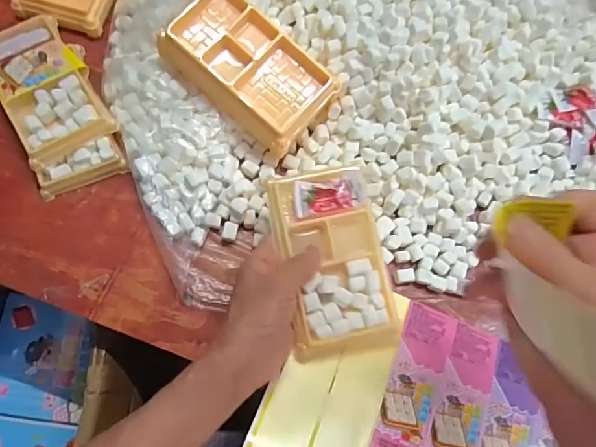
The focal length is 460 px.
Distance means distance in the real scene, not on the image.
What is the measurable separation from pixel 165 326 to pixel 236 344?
0.11 metres

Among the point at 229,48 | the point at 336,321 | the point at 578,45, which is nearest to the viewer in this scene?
the point at 336,321

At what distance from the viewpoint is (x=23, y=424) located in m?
0.54

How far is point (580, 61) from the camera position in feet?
1.52

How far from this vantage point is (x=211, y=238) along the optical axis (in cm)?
39.9

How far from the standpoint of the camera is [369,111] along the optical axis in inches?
16.80

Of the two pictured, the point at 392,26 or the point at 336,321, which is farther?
the point at 392,26

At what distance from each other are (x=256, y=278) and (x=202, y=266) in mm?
86

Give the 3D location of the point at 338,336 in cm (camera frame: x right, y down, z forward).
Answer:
(3.0, 8.6, 34.3)

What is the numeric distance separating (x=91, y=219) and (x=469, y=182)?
0.34 metres

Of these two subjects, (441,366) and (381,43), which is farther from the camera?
(381,43)

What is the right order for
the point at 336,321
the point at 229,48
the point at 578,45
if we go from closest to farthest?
1. the point at 336,321
2. the point at 229,48
3. the point at 578,45

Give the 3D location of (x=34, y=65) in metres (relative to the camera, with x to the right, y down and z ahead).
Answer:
(-0.230, -0.136, 0.406)

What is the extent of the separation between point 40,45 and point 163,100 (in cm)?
12.3

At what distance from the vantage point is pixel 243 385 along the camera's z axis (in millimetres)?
301

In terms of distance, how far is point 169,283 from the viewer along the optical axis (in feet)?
1.26

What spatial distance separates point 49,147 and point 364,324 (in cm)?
29.5

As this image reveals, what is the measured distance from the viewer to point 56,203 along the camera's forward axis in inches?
15.70

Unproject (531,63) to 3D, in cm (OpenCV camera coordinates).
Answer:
(21.9, -14.9, 44.8)

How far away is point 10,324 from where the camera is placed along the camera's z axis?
1.915ft

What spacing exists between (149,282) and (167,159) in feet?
0.35

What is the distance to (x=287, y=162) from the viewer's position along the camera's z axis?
1.379ft
